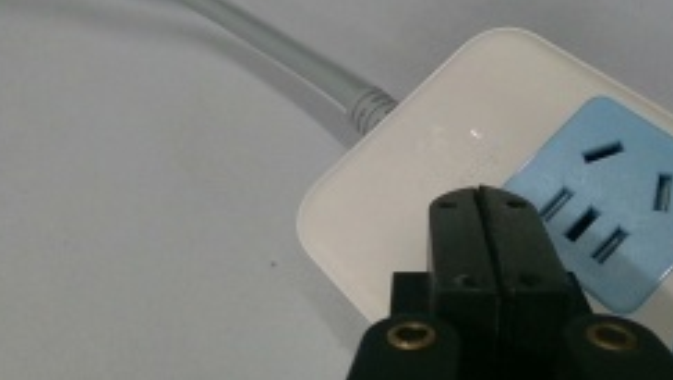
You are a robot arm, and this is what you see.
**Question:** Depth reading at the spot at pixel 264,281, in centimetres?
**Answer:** 16.0 cm.

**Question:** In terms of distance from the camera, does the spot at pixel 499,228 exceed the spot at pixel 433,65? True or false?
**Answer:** False.

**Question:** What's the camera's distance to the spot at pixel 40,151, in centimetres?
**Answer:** 21.9 cm.

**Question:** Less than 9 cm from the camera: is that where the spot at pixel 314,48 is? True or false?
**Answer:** False.

